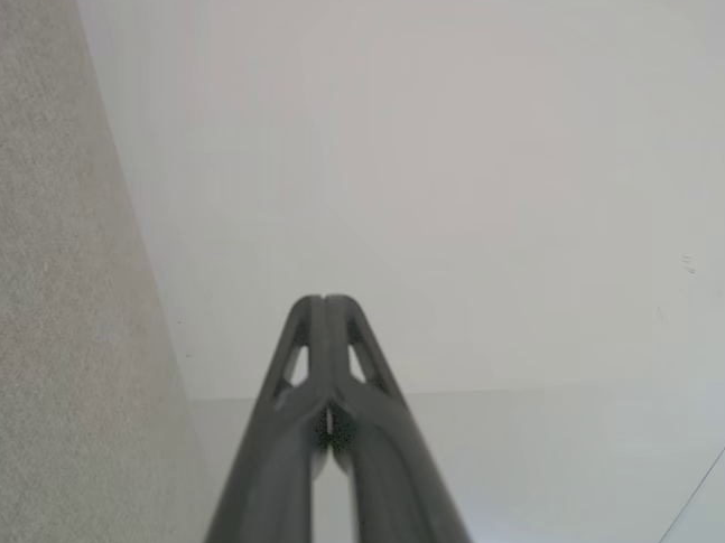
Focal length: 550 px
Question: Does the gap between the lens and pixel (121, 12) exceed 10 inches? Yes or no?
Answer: yes

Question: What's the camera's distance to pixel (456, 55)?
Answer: The depth is 21.4 inches.

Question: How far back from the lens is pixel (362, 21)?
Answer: It's roughly 20.7 inches from the lens.

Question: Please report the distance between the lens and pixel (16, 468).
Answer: Roughly 9.7 inches.

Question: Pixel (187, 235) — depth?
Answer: It's 27.1 inches away.

